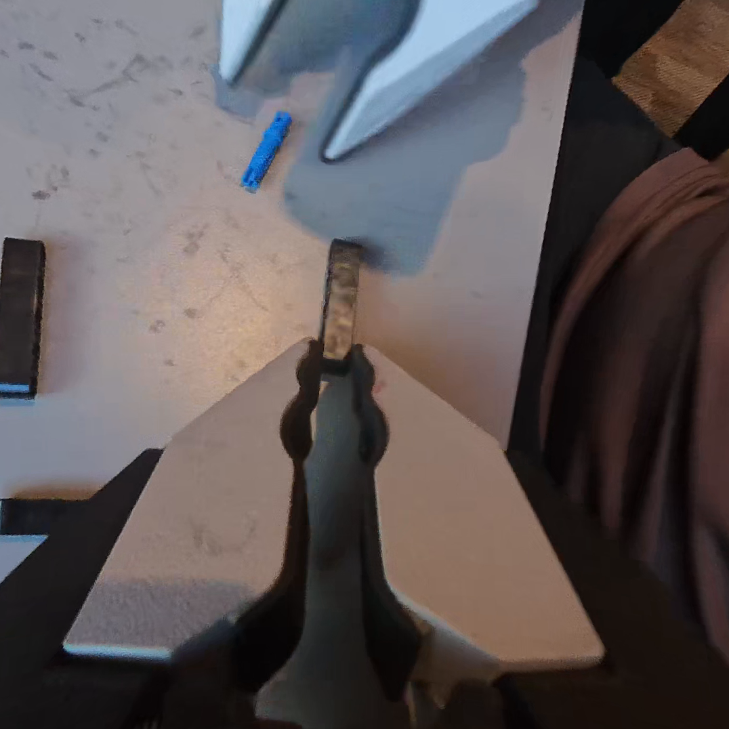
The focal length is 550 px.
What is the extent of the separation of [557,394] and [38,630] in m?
0.246

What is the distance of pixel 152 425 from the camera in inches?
5.40

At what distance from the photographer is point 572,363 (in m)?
0.268

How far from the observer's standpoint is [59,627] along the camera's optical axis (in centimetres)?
6.3

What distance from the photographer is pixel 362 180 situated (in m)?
0.172

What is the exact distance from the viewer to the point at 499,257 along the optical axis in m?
0.183

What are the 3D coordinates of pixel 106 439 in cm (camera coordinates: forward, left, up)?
(13.3, 6.5, -1.9)

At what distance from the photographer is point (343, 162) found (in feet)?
0.559

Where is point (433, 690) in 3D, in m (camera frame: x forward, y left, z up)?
(0.071, -0.009, -0.044)

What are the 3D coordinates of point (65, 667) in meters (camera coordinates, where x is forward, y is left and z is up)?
(0.059, 0.035, -0.035)

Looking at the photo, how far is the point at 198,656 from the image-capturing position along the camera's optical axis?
0.062 metres

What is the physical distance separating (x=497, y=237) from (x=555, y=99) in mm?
61

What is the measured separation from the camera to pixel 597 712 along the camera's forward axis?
0.058m

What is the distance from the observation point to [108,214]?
144mm
